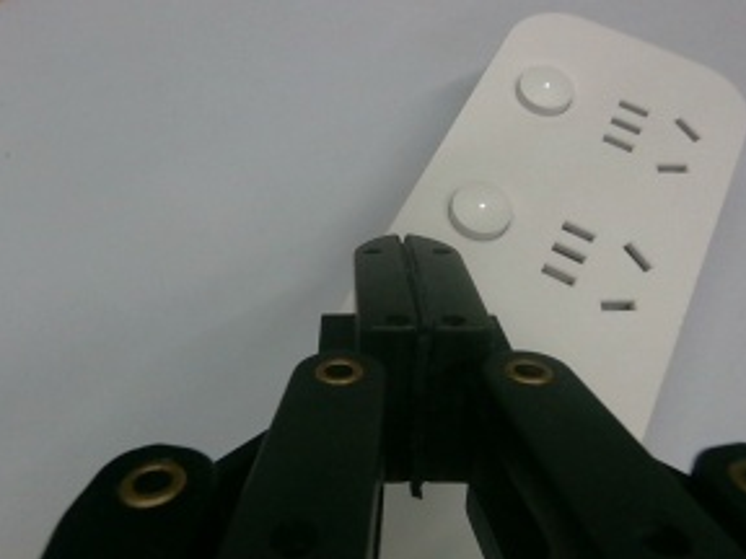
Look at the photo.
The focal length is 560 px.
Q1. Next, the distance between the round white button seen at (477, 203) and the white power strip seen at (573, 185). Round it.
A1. 1 in.

